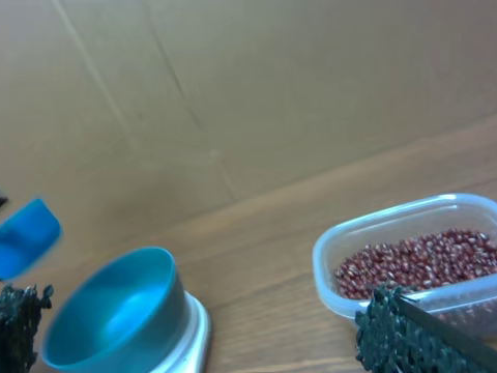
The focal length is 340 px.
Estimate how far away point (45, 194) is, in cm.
76.4
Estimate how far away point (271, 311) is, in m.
0.390
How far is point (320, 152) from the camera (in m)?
0.606
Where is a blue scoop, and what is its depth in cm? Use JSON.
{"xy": [11, 247], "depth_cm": 32.4}
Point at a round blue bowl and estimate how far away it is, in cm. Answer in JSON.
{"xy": [115, 332], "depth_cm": 42.8}
